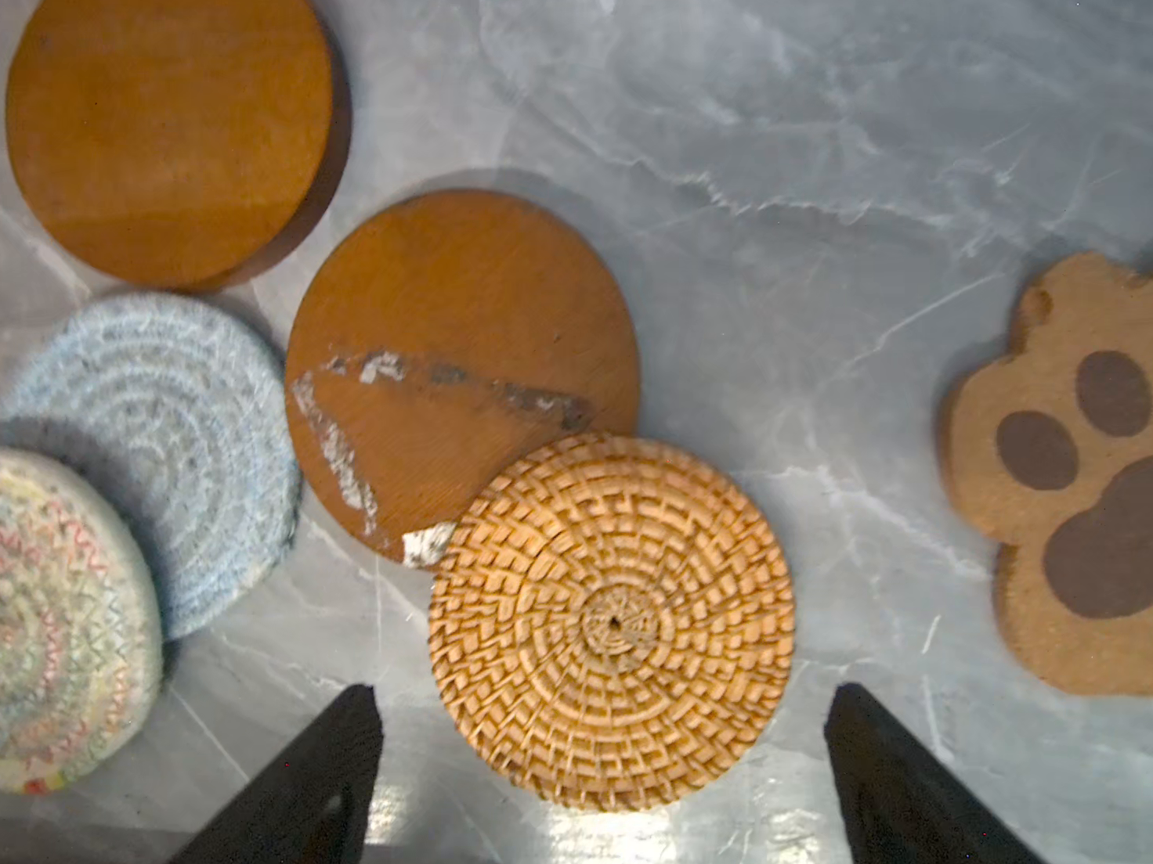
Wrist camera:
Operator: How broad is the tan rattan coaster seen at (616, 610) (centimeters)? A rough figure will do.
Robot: 11 cm
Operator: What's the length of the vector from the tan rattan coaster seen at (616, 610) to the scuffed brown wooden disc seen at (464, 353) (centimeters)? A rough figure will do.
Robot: 9 cm
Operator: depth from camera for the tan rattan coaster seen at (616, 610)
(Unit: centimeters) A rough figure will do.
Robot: 16 cm
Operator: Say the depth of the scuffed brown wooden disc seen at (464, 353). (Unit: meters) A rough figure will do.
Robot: 0.16 m
